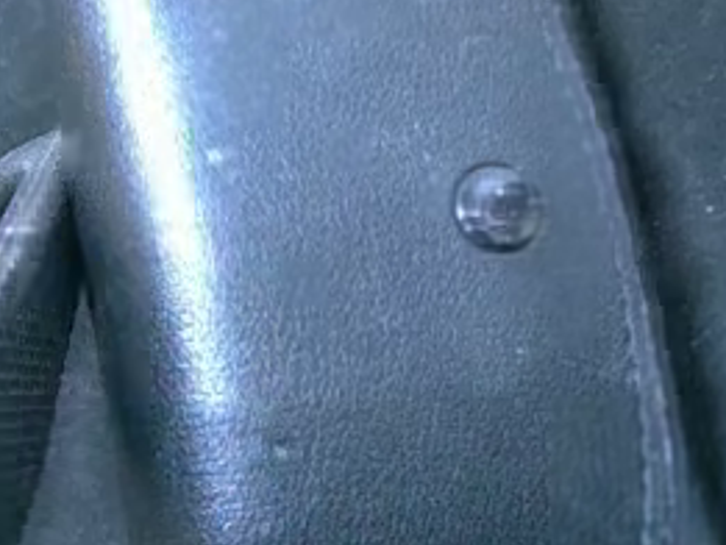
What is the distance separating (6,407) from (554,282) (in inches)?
2.27

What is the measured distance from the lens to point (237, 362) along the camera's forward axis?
9.2 centimetres

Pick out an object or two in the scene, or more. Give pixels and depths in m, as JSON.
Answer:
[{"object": "black leather case", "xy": [321, 243], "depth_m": 0.095}]

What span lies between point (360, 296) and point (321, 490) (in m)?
0.020

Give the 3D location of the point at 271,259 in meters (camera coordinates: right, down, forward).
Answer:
(-0.009, -0.001, 0.093)

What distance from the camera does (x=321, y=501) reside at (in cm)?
9.1

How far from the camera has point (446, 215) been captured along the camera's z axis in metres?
0.098

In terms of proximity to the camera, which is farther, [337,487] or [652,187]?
[652,187]

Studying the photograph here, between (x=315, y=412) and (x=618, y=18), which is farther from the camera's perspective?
(x=618, y=18)

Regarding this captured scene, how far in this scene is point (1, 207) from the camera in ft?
0.323

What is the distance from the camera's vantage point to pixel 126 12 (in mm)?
93

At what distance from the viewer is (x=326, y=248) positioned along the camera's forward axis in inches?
3.72

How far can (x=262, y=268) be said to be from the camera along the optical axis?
0.093 meters

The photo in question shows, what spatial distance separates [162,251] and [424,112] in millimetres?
32

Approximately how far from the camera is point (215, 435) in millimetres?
90

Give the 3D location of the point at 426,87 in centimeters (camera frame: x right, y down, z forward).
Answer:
(0.7, -2.1, 9.9)

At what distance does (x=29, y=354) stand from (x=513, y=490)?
5.2cm

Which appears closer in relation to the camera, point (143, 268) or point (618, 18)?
point (143, 268)
